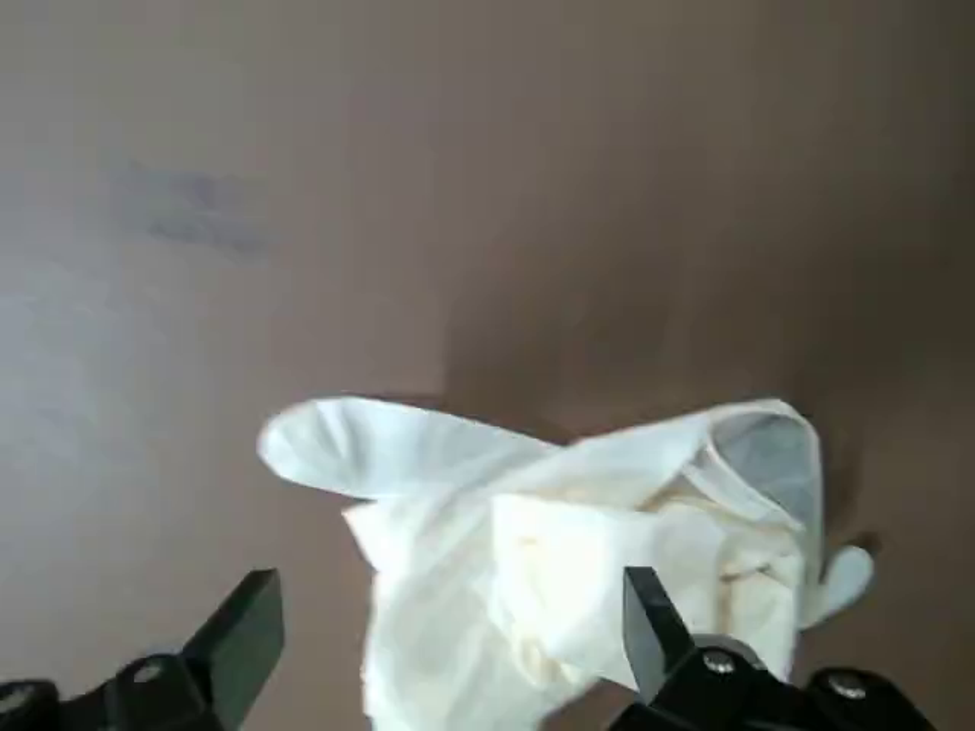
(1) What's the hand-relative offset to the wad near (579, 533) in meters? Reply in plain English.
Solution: 0.035 m to the right, 0.005 m up and 0.015 m forward, gripper frame.
